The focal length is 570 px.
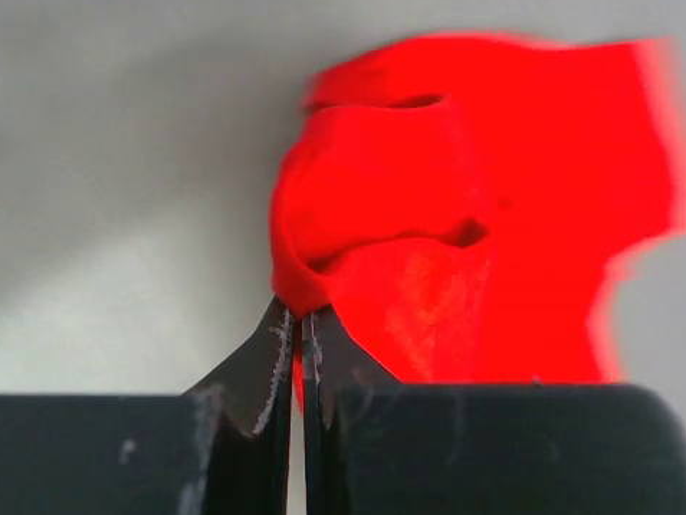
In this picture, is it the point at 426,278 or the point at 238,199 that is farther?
the point at 238,199

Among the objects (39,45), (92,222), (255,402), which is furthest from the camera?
(92,222)

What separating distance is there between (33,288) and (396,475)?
259 millimetres

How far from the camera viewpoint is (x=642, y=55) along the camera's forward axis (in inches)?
15.70

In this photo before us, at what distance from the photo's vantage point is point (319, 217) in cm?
21.6

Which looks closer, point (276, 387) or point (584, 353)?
point (276, 387)

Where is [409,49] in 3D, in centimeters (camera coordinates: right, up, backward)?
(3.6, 11.4, -30.6)

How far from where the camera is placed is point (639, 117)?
16.02 inches

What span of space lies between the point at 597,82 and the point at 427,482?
0.404 m

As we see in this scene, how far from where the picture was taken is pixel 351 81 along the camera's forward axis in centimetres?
29.5

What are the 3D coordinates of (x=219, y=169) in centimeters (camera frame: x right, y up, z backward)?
(-6.2, 4.4, -27.6)

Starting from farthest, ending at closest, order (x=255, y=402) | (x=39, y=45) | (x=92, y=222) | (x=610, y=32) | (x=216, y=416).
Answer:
(x=610, y=32)
(x=92, y=222)
(x=39, y=45)
(x=255, y=402)
(x=216, y=416)

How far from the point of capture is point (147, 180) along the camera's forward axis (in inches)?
10.28

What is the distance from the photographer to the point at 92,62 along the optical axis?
0.236 meters

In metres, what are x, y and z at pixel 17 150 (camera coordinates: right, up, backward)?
(-0.139, 0.046, -0.231)

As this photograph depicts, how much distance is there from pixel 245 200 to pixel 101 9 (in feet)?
0.357

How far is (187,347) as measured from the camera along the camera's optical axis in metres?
0.294

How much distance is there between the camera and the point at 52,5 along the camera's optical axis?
223mm

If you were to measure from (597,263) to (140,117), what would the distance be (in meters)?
0.329

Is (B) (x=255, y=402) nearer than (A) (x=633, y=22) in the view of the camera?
Yes

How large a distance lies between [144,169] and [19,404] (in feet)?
0.797

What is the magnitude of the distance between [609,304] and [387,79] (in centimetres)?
27.6

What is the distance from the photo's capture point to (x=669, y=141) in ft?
1.432
